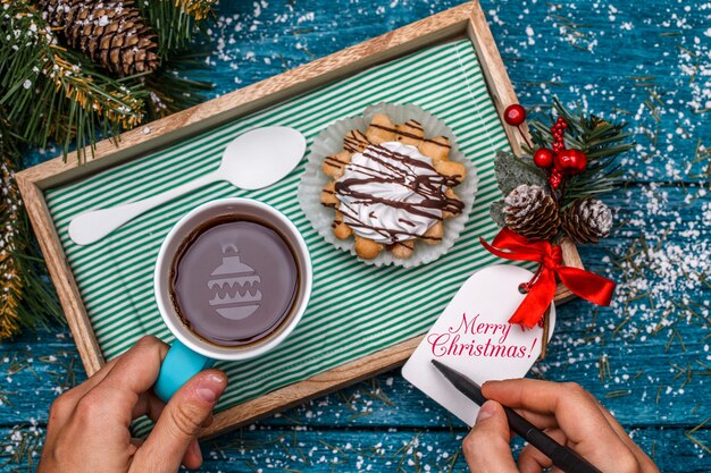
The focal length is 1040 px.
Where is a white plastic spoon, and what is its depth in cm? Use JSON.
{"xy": [235, 169], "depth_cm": 57.6}
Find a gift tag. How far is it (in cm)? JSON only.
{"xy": [477, 339], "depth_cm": 56.9}
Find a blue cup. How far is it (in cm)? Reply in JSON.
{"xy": [192, 343], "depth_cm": 50.7}
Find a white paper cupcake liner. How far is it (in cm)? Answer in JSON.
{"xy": [335, 146], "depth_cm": 57.4}
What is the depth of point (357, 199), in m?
0.555
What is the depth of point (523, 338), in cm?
57.0
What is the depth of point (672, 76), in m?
0.614
